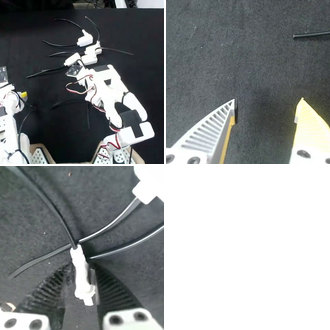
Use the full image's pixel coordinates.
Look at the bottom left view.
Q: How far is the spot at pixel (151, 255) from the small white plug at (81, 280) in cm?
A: 5.7 cm
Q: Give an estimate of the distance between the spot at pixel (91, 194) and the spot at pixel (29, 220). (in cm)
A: 4.9 cm
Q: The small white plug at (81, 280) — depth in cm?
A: 12.2 cm
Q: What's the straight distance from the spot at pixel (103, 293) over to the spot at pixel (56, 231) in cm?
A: 5.5 cm
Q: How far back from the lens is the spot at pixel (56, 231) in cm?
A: 11.7 cm
